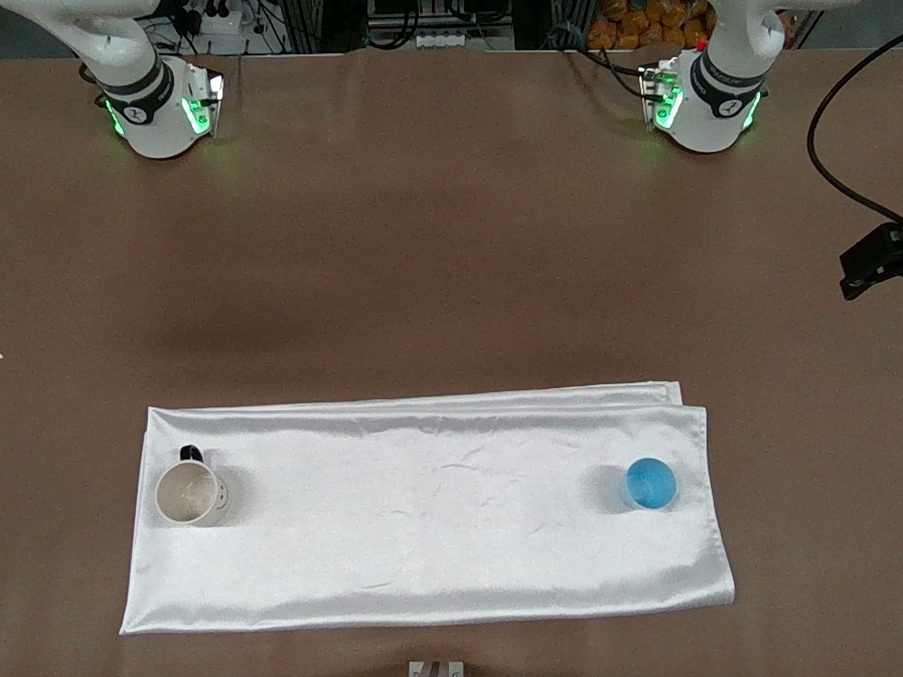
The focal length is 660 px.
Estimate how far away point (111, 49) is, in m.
1.050
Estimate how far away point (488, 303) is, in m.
1.157
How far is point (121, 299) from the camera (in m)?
1.177
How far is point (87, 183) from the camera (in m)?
1.253
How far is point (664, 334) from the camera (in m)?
1.123
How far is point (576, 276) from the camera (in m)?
1.169
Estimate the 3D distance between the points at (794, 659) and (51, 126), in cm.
159.5
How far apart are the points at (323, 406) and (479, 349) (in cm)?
27.9
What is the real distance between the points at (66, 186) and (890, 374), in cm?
150.3
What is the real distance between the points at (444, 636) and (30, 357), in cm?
83.7
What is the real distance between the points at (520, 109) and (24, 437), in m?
1.062
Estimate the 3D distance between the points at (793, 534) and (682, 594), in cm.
20.9
